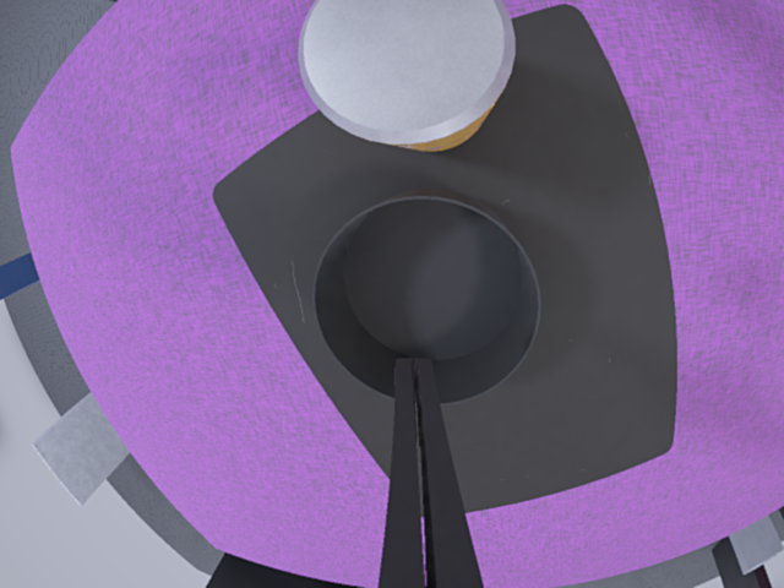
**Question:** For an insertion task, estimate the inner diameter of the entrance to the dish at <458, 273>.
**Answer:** 12.5 cm

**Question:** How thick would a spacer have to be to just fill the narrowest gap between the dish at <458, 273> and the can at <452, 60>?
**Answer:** 2.3 cm

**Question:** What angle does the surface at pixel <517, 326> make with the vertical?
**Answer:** 1°

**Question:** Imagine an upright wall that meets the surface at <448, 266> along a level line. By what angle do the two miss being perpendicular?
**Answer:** 0°

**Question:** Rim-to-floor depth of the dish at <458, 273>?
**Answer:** 5.0 cm

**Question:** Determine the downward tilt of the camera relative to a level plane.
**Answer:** 65°

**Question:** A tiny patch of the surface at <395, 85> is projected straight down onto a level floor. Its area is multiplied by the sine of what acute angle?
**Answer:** 90°

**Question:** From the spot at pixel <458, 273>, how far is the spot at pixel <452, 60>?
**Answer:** 15.0 cm

